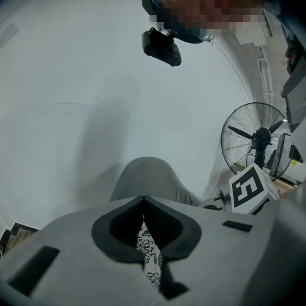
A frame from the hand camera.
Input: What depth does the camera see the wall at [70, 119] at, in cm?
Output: About 29.0 cm from the camera.
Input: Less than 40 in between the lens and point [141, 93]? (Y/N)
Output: Y
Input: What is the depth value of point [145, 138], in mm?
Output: 480 mm or so.
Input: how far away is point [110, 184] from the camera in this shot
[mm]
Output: The camera is 449 mm from point [110, 184].
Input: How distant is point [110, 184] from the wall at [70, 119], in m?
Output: About 0.386 m, straight-line.
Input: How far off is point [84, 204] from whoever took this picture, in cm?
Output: That's 39.7 cm.
